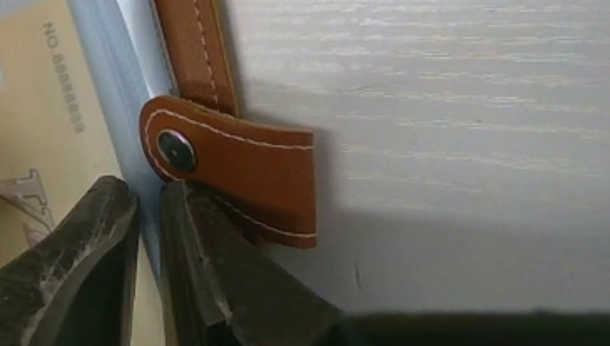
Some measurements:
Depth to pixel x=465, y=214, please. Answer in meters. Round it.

0.13 m

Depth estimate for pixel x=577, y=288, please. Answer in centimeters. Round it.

13 cm

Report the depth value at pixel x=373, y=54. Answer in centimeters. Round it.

13 cm

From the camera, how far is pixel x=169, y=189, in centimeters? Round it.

14 cm

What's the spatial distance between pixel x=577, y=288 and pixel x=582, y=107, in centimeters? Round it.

3 cm

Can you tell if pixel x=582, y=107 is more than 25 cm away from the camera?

nope

